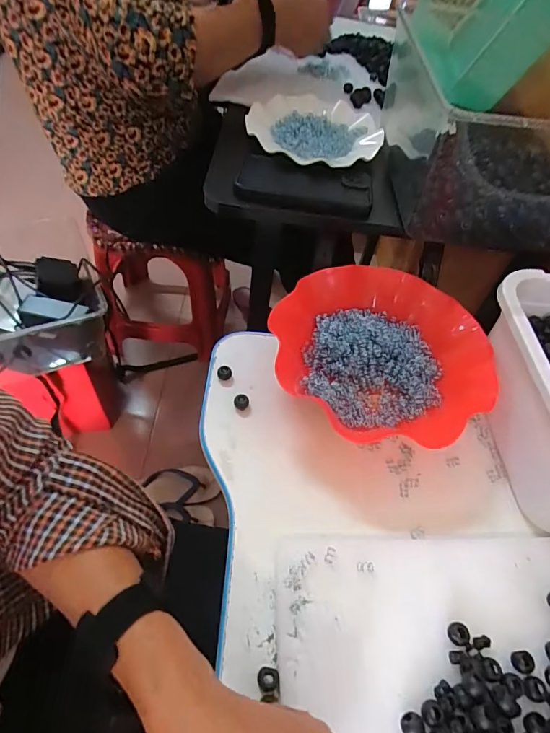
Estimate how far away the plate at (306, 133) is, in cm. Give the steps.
Endpoints: (245, 125), (383, 136)
True size ≈ 19.1 cm
Size in the image = √((383 − 245)² + (136 − 125)²) = 138 px
Focal length ≈ 430 px
Distance = focal length × true size / size in the image = 430 × 19.1 / 138 = 59.5 cm
